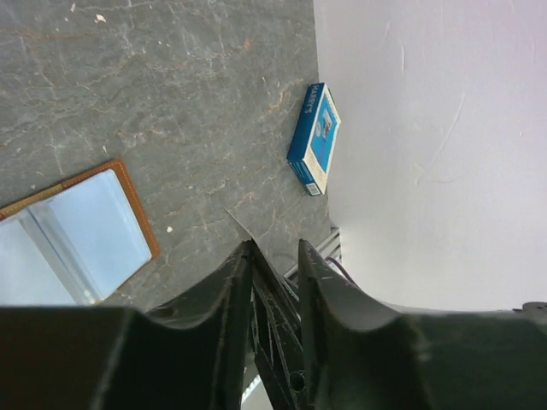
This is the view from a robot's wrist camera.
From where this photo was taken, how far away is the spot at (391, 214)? about 29.7 in
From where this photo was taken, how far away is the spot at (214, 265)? about 16.6 in
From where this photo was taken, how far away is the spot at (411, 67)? about 26.0 in
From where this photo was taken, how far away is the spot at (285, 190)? about 23.0 in
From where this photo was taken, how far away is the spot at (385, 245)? about 30.8 in
